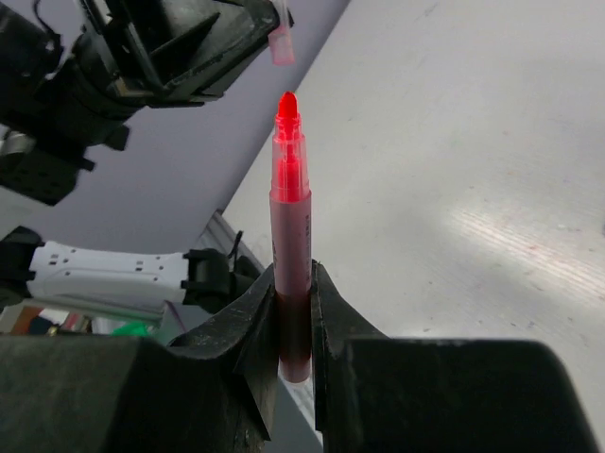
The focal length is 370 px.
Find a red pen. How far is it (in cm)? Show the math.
Pixel: (290, 191)
Edge pixels: (272, 237), (310, 237)
Span in the image = 310 - 272 = 38 px
True span ≈ 1.0 cm
Depth = focal length * true span / span in the image = 370 * 1.0 / 38 = 9.7 cm
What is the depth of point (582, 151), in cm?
37.9
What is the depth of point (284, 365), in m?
0.13
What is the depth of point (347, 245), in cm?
56.1
